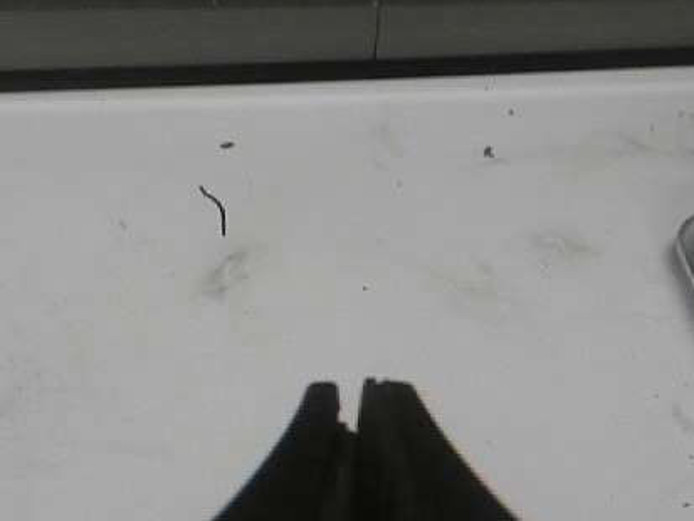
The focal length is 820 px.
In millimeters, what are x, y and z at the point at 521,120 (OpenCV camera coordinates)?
(102, -82, 479)

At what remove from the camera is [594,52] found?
502mm

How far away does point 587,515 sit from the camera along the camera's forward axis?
350 millimetres

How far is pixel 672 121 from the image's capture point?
1.586 feet

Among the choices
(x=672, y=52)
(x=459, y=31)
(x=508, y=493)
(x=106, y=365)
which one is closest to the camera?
(x=508, y=493)

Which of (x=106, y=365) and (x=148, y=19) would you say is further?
(x=148, y=19)

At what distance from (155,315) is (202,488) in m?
0.088

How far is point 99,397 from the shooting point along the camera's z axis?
36.9 cm

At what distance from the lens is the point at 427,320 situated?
40.1 cm

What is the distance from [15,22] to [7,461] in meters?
0.225

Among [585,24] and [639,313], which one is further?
[585,24]

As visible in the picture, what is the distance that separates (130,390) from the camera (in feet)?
1.220

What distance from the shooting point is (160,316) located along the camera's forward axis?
1.292 feet

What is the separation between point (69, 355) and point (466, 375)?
0.182 meters

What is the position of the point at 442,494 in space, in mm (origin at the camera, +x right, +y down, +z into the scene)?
(10, 25, 87)

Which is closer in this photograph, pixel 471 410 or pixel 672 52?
pixel 471 410

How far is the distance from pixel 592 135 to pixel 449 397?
0.191m

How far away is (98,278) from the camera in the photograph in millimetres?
404

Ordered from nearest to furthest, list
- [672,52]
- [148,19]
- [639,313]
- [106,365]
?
[106,365] → [639,313] → [148,19] → [672,52]

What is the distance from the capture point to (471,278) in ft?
1.363

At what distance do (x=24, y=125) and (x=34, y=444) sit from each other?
18.7 centimetres

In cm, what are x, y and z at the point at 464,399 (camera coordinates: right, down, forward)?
(5.4, 6.4, 37.8)

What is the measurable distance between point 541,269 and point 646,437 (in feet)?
0.317
